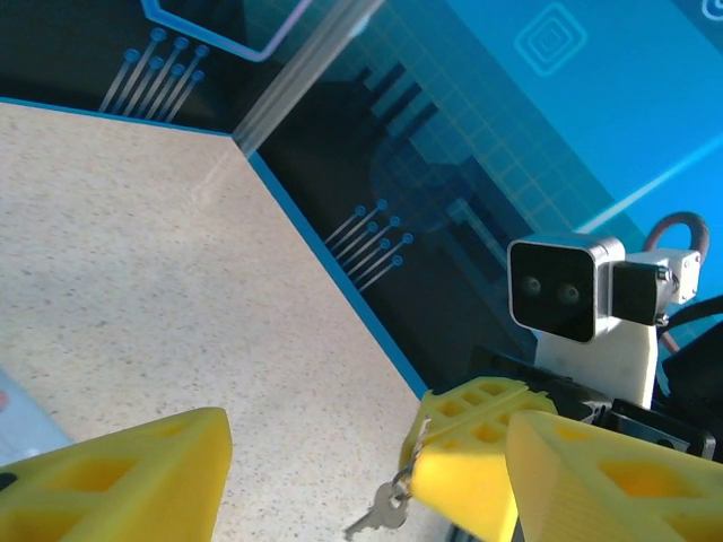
The camera is separated from the spot at [221, 386] by 45.6 cm.
Behind the spot at [181, 308], at a greater camera distance, sits the spot at [673, 96], by 8.3 cm.
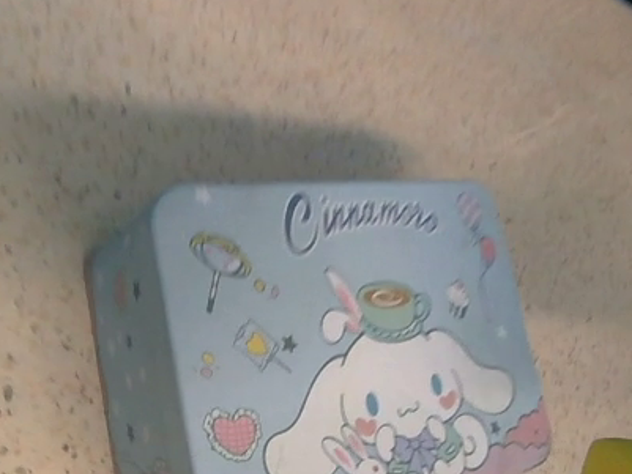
The camera is separated from the spot at [134, 30] by 28.7 cm.
Behind the spot at [111, 159], at a greater camera distance, sits the spot at [596, 427], by 16.9 cm.
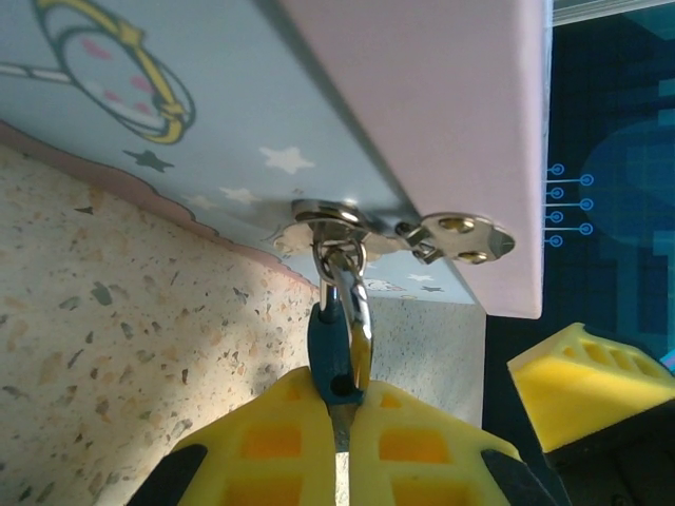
The camera is separated from the spot at [80, 331] by 7.4 cm.
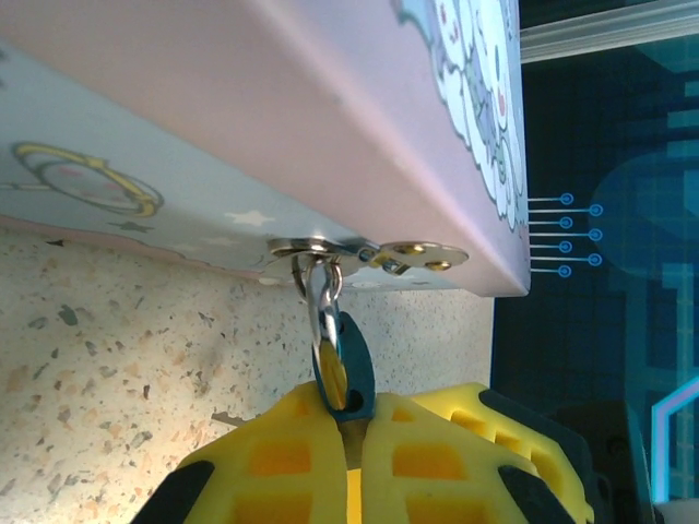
The camera is separated from the spot at [660, 258] by 57.5 cm.
